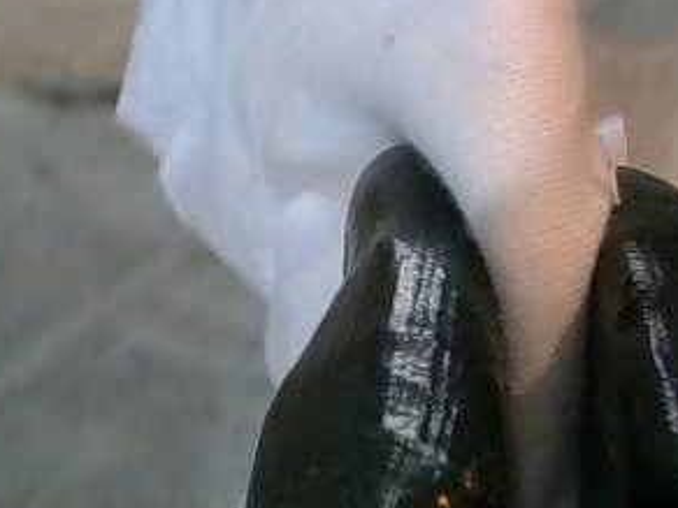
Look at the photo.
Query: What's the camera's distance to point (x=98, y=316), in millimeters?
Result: Its depth is about 701 millimeters.
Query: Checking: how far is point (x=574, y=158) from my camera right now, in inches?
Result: Estimated at 2.8 inches.
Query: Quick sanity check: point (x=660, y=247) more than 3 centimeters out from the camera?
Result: yes
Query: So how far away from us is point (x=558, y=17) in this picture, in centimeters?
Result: Around 7.2 centimeters.
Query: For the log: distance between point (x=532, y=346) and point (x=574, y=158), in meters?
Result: Around 0.015 meters, point to point.
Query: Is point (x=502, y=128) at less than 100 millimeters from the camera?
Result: yes
